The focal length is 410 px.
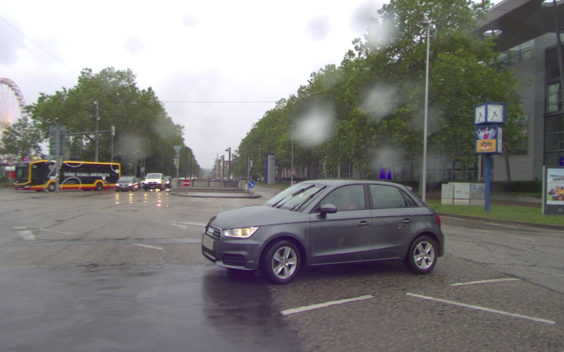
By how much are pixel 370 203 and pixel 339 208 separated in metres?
0.73

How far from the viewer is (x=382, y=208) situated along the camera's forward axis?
20.6 feet

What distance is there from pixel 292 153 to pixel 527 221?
4304 cm

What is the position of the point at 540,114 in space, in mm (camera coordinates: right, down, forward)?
(29420, -6807, 49488)

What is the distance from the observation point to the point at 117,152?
69.2m

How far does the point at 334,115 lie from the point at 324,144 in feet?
10.9

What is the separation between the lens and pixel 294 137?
199ft

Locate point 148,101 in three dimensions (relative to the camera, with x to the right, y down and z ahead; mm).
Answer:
(-19044, -10265, 56614)

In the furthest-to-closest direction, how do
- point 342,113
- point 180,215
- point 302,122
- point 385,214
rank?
1. point 302,122
2. point 342,113
3. point 180,215
4. point 385,214

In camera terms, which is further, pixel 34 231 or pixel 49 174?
pixel 49 174

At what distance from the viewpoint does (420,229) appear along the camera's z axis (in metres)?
6.42

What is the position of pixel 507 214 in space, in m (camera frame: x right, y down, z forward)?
(10.40, 1.70, 19.93)

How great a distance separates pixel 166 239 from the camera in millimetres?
8317

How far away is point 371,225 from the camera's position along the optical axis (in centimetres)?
604

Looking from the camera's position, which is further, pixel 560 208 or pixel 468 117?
pixel 468 117

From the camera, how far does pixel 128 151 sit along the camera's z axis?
70.5m

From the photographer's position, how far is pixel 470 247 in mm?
9375

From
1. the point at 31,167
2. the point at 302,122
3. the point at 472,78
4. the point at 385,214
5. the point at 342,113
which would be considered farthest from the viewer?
the point at 302,122

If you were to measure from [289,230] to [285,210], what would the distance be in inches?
12.8

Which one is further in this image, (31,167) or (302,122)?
(302,122)

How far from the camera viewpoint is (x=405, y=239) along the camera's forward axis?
633 centimetres

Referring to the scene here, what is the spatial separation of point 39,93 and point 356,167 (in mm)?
42302

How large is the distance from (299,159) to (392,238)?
60.0 metres
